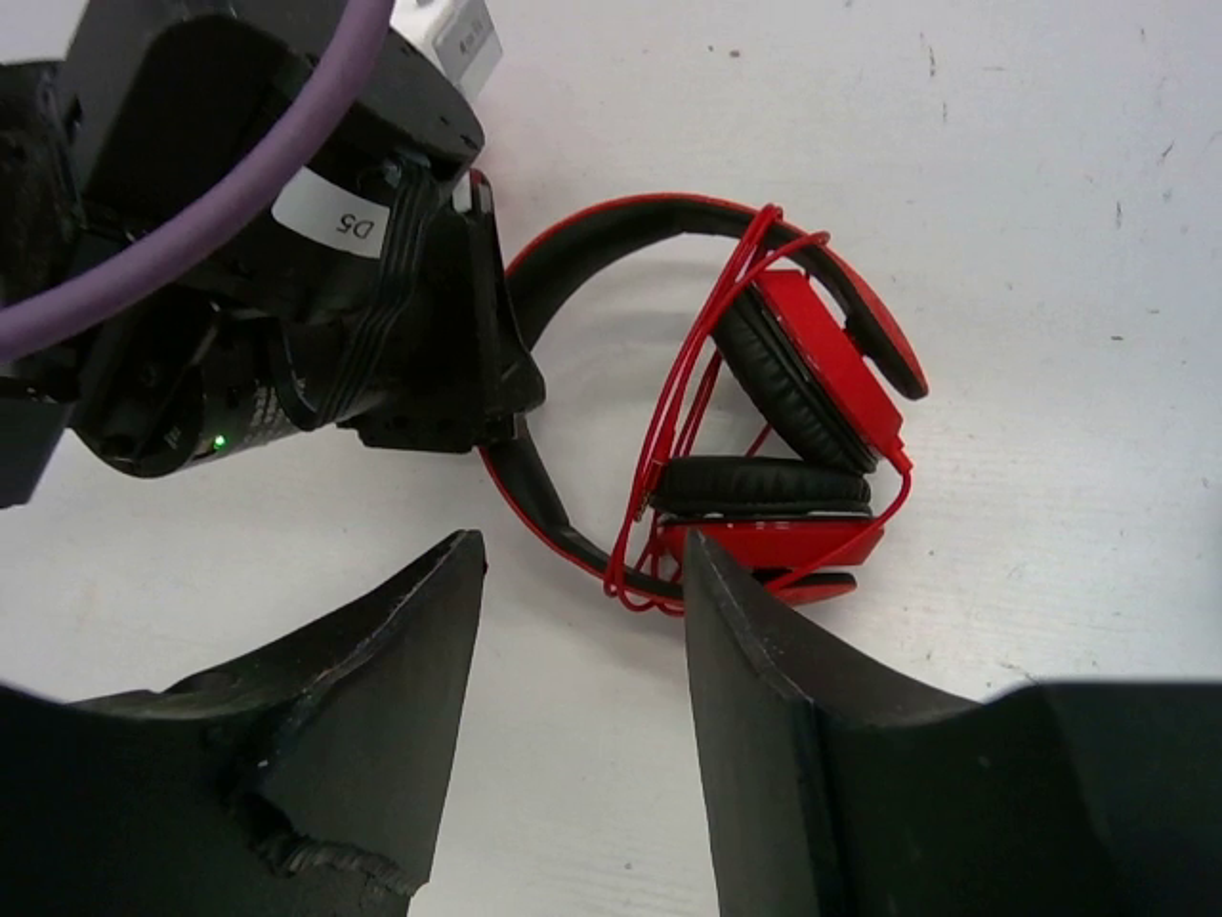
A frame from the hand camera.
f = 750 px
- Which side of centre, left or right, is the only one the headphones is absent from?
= left
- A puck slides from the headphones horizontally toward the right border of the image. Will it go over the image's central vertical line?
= no
